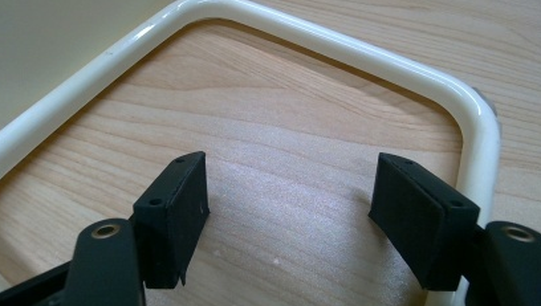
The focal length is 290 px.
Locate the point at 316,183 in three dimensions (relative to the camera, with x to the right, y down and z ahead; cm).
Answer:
(1.8, 1.2, 11.3)

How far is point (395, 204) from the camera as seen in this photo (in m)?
0.081

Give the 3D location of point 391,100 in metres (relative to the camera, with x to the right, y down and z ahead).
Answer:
(0.057, -0.025, 0.135)

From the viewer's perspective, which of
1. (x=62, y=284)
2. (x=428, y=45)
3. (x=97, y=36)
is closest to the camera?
(x=62, y=284)

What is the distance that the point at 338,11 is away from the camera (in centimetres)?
17.0

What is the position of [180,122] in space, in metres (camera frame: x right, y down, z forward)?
(-0.040, -0.013, 0.127)

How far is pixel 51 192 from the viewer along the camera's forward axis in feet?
0.359

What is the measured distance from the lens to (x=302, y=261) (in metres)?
0.099

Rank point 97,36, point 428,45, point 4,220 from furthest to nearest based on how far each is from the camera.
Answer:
point 428,45 → point 97,36 → point 4,220

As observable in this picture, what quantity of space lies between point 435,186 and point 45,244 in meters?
0.126

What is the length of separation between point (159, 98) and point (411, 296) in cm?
12.8

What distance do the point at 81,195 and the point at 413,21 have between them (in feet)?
0.618

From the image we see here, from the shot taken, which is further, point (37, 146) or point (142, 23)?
point (142, 23)

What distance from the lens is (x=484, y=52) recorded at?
0.153 metres

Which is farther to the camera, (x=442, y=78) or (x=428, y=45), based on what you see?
(x=428, y=45)

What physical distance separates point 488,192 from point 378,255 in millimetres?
43

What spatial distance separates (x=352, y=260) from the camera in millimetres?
99

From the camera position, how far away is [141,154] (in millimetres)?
119

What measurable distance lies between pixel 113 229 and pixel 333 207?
74 mm

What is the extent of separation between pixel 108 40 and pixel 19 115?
0.052 m

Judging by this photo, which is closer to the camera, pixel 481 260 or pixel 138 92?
pixel 481 260

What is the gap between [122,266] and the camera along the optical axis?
0.167ft

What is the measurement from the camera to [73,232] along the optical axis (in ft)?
0.335
